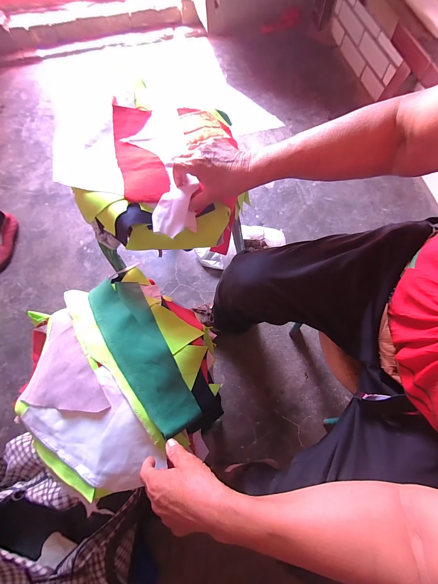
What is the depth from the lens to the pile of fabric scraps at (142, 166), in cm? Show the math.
Edge pixels: (52, 145), (236, 145)
True size parallel to the image plane ≈ 33.3 cm
Apparent size = 236 - 52 = 184 px
Focal length ≈ 250 px
Depth = focal length * true size / apparent size = 250 * 33.3 / 184 = 45.2 cm
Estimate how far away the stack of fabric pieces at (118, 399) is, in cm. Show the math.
Edge pixels: (29, 431), (208, 331)
True size parallel to the image plane ≈ 37.6 cm
Apparent size = sqrt((208 - 29)^2 + (431 - 331)^2) = 205 px
Depth = focal length * true size / apparent size = 250 * 37.6 / 205 = 45.9 cm
